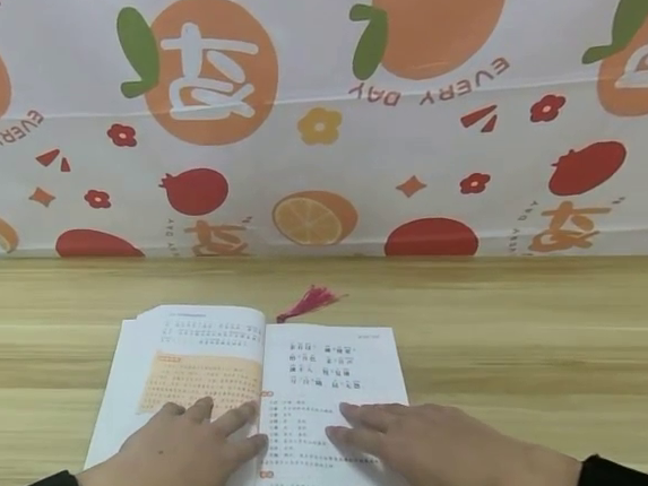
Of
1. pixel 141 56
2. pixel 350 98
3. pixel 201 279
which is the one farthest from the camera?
pixel 201 279

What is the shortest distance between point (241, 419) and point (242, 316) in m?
0.146

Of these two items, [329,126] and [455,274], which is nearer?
[329,126]

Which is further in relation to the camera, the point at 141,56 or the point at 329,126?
the point at 329,126

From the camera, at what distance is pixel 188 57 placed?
18.32 inches

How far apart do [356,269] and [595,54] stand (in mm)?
334

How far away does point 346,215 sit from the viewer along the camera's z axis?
64.1 cm

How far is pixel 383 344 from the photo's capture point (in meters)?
0.576

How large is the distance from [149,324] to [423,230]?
349mm

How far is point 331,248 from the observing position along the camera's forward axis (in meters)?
0.693

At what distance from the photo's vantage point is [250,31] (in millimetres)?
460

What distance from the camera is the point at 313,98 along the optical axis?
519mm

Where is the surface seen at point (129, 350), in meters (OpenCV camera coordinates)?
(-0.196, 0.123, 0.517)

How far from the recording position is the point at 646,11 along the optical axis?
0.511 meters

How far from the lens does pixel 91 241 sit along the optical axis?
630mm

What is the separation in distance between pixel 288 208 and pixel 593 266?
37.9 cm

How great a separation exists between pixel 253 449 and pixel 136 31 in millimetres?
395

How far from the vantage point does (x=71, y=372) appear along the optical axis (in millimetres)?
502

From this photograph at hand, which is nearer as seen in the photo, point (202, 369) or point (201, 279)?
point (202, 369)

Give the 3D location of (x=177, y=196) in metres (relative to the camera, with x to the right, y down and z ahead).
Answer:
(-0.164, -0.058, 0.586)

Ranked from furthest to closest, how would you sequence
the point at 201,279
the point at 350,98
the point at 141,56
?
the point at 201,279 → the point at 350,98 → the point at 141,56

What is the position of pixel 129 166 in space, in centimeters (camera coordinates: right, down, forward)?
(-20.5, -9.2, 54.2)

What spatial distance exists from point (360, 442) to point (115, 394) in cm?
23.0
